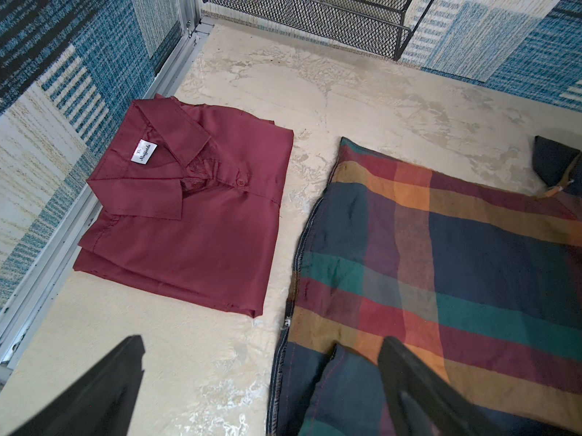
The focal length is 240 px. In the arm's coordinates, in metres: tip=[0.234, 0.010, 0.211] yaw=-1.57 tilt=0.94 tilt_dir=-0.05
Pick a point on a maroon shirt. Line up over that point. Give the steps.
Maroon shirt: pixel (180, 238)
Where the gripper would land: (245, 347)
Offset right in the image ~ -0.079 m
Offset up in the image ~ 0.111 m
Image right, in the arm's axes = (cos(yaw), sin(yaw)) = (cos(-1.57), sin(-1.57)) = (0.001, -1.000)
Image up, in the arm's axes = (-sin(yaw), cos(yaw)) = (1.000, 0.001)
Move = offset right * image right + offset up * image up = -0.079 * (0.001, -1.000) + 0.111 * (1.000, 0.001) = (0.111, 0.079) m
Goal = tip + move = (0.234, 0.010) + (0.111, 0.079) = (0.345, 0.089) m
Length of the move = sqrt(0.111**2 + 0.079**2) = 0.136 m
Lined up before moving (within 0.02 m)? 0.136 >= 0.02, so no
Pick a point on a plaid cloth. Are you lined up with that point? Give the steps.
Plaid cloth: pixel (471, 270)
Where the gripper would land: (245, 347)
Offset right in the image ~ 0.298 m
Offset up in the image ~ 0.081 m
Image right, in the arm's axes = (cos(yaw), sin(yaw)) = (cos(-1.57), sin(-1.57)) = (0.001, -1.000)
Image up, in the arm's axes = (-sin(yaw), cos(yaw)) = (1.000, 0.001)
Move = offset right * image right + offset up * image up = 0.298 * (0.001, -1.000) + 0.081 * (1.000, 0.001) = (0.081, -0.298) m
Goal = tip + move = (0.234, 0.010) + (0.081, -0.298) = (0.315, -0.288) m
Length of the move = sqrt(0.081**2 + (-0.298)**2) = 0.309 m
Lined up (within 0.02 m)? 0.309 >= 0.02, so no
